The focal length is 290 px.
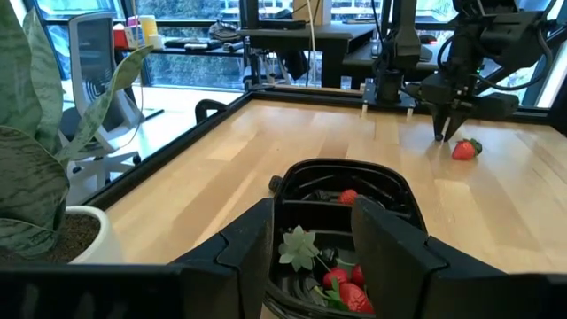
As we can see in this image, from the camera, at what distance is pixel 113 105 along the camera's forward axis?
1531 mm

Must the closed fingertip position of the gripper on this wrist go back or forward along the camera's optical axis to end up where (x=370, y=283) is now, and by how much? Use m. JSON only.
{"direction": "back", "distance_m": 0.023}

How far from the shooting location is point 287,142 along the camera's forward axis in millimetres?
551

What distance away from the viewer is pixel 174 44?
77.36 inches

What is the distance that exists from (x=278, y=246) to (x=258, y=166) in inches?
7.92

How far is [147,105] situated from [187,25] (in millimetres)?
948

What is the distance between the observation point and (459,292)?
4.9 cm

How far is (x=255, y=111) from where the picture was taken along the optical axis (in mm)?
706

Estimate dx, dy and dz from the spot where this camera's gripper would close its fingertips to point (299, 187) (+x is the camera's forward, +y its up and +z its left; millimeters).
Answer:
(262, -13, -6)

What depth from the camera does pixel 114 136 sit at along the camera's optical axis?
1.514 meters

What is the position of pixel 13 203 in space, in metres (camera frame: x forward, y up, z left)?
(0.178, -0.026, 0.171)

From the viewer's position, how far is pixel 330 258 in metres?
0.279

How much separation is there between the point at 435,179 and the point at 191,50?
1852 mm

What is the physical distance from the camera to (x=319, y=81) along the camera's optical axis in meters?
1.043

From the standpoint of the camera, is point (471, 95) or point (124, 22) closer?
point (471, 95)

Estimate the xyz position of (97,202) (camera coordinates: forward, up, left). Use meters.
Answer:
(0.360, -0.050, 0.238)

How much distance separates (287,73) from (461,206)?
8.628 feet

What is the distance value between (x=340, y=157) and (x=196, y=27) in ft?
9.395

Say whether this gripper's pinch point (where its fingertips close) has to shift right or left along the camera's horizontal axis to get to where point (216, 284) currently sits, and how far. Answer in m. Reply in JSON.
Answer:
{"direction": "left", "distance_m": 0.022}

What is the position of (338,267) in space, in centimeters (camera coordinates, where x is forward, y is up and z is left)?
(27.6, -10.1, -5.1)

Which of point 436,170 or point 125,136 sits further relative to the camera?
point 125,136

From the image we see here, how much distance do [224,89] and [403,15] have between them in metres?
3.057

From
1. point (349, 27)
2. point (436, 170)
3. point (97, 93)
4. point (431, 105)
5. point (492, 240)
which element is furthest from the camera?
point (97, 93)

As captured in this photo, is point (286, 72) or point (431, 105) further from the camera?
point (286, 72)

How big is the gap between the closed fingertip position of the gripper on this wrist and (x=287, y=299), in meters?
0.126

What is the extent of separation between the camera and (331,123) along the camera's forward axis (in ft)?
2.083

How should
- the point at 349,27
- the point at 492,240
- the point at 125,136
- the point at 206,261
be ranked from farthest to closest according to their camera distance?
1. the point at 125,136
2. the point at 349,27
3. the point at 492,240
4. the point at 206,261
